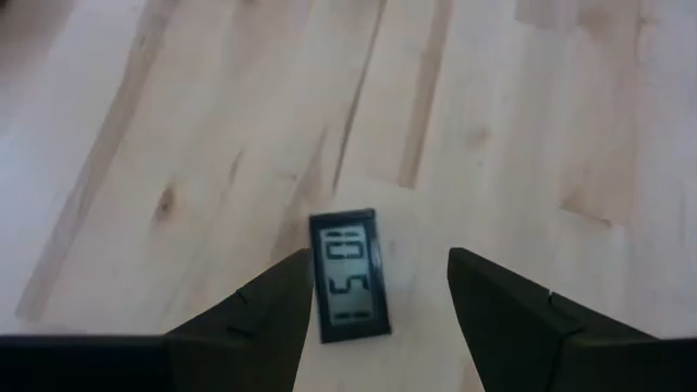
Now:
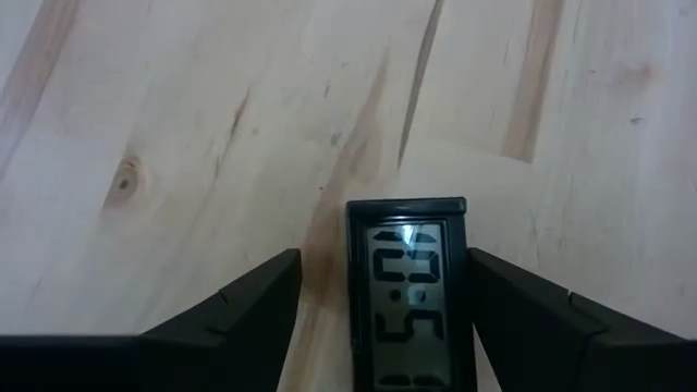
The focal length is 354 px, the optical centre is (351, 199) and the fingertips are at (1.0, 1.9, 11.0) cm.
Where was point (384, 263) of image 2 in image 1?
[331, 249]
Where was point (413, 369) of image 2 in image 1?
[352, 308]
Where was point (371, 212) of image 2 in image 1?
[324, 220]
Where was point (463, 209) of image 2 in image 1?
[373, 215]
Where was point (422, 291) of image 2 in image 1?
[355, 264]
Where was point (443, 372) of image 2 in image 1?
[369, 309]
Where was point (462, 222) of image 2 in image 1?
[373, 223]
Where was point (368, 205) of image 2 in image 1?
[319, 215]
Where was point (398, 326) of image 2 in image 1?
[342, 284]
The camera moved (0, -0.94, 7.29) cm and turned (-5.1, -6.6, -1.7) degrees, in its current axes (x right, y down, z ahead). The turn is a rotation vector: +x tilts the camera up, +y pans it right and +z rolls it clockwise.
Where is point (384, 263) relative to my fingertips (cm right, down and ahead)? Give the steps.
Same point in image 1: (331, 249)
Lens distortion: small
Without the rotation = (331, 249) rotated by (5.1, 6.6, 1.7) degrees = (371, 217)
Disparity in y = 217 − 263 = -46 px
Pixels from centre = 217 − 199 = 18 px
Depth = (focal length × move down − pixels from centre × move ahead) / disparity = (354 × (-0.94) − 18 × 7.29) / (-46) = (-332.76 − 131.22) / (-46) = -463.98 / (-46) = 10.1 cm
Right of the camera = (x − centre x) × depth / focal length = (384 − 351) × 10.1 / 354 = 0.9 cm
Down from the camera = (y − centre y) × depth / focal length = (263 − 199) × 10.1 / 354 = 1.8 cm
Offset = (right, down, depth) − fingertips = (0.9, 1.8, 10.1) − (1.0, 1.9, 11.0) = (-0.1, -0.1, -0.9) cm
Would the fingertips close on that exact spot? yes
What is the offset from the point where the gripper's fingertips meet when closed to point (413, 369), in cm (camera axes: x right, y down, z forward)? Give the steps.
Same point in image 1: (352, 308)
Lens distortion: small
Without the rotation = (352, 308) rotated by (5.1, 6.6, 1.7) degrees = (390, 275)
Disparity in y = 275 − 369 = -94 px
Pixels from centre = 275 − 199 = 76 px
Depth = (focal length × move down − pixels from centre × move ahead) / disparity = (354 × (-0.94) − 76 × 7.29) / (-94) = (-332.76 − 554.04) / (-94) = -886.8 / (-94) = 9.4 cm
Right of the camera = (x − centre x) × depth / focal length = (413 − 351) × 9.4 / 354 = 1.6 cm
Down from the camera = (y − centre y) × depth / focal length = (369 − 199) × 9.4 / 354 = 4.5 cm
Offset = (right, down, depth) − fingertips = (1.6, 4.5, 9.4) − (1.0, 1.9, 11.0) = (0.6, 2.6, -1.6) cm
Would the fingertips close on that exact spot? no
